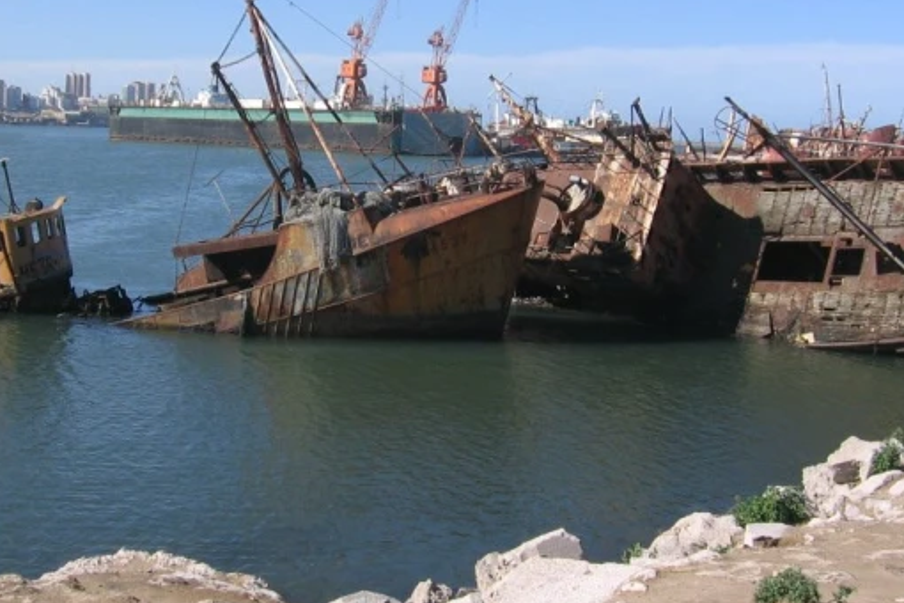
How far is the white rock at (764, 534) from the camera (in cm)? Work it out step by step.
Endpoints: (744, 530), (792, 528)
True size ≈ 43.5 cm
Size in the image = √((792 - 744)² + (530 - 528)²) = 48 px
Focal length ≈ 1120 px
Depth = focal length · true size / size in the image = 1120 · 43.5 / 48 = 1015.0 cm
